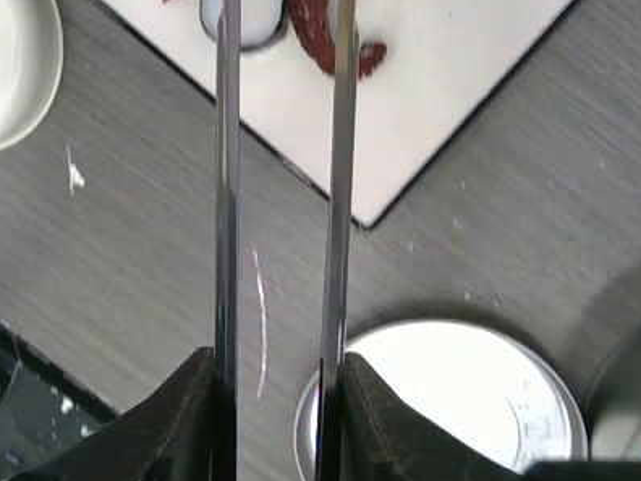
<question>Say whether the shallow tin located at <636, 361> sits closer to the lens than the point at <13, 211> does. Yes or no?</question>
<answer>Yes.</answer>
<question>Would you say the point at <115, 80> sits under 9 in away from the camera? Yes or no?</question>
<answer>No.</answer>
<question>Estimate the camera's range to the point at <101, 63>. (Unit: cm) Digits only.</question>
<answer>29.5</answer>
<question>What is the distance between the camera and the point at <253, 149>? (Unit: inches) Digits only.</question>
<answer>11.6</answer>
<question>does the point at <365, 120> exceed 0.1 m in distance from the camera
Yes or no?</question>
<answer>Yes.</answer>
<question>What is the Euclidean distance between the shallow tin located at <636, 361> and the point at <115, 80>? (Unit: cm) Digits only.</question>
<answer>26.2</answer>
